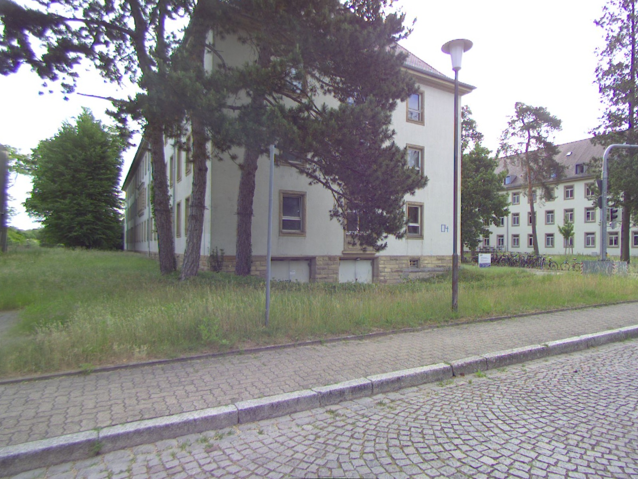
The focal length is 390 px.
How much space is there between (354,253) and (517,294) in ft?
42.1

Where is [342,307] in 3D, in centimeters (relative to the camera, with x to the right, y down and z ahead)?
(48, 132, 790)

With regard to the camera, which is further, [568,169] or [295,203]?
[568,169]

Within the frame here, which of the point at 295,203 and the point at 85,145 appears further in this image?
the point at 85,145

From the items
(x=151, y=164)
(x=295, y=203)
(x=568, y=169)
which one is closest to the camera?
(x=151, y=164)

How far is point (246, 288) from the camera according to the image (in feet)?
32.0

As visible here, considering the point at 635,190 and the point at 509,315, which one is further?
the point at 635,190

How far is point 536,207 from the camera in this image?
205ft

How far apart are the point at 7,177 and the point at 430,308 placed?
8919 cm

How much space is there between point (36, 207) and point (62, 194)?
8.96 ft

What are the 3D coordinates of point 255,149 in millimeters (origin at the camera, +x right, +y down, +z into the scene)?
(-1580, -2149, 9873)

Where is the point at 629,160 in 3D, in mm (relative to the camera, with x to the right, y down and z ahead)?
(22970, -5632, 28115)

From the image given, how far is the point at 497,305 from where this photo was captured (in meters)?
8.40

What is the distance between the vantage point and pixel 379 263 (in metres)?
23.1

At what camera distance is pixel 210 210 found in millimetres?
18364

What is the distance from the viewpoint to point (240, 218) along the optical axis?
1508 cm

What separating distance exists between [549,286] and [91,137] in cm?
4754

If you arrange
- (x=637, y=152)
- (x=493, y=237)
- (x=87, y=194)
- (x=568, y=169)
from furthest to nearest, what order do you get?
1. (x=493, y=237)
2. (x=568, y=169)
3. (x=87, y=194)
4. (x=637, y=152)

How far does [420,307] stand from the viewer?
792cm

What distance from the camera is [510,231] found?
218ft

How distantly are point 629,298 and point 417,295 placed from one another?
6.96m

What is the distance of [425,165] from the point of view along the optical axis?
983 inches

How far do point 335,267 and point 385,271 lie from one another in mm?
3549
